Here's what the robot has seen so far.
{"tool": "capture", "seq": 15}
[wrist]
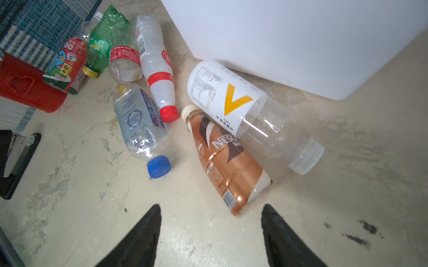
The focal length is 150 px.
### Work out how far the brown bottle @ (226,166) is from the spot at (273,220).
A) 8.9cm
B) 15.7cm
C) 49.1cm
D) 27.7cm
A

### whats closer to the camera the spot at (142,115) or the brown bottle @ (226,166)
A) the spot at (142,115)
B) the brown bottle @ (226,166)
B

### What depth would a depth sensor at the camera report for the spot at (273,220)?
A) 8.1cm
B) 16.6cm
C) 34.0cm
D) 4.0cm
A

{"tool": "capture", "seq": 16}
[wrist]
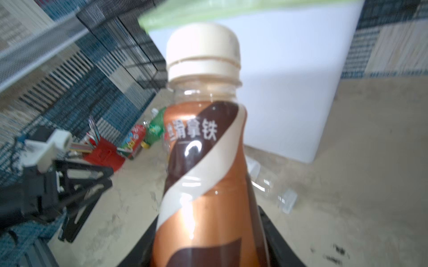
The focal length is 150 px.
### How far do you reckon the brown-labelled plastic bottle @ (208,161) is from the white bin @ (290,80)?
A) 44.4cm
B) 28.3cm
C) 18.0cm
C

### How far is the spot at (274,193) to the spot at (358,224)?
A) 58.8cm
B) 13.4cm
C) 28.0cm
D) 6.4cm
B

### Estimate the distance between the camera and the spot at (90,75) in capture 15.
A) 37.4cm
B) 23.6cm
A

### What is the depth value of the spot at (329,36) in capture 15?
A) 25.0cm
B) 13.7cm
B

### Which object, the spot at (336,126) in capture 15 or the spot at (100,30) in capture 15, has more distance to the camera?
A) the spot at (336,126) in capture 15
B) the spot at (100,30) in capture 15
B

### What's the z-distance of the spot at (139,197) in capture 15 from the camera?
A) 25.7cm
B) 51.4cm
A

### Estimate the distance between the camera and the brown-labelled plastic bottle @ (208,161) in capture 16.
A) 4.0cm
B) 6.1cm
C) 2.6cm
B

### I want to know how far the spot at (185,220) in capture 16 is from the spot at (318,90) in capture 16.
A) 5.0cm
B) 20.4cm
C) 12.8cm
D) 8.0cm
B

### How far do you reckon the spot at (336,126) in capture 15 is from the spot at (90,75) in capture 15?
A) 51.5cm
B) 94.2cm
A

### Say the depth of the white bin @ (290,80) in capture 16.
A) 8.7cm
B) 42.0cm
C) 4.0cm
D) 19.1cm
D

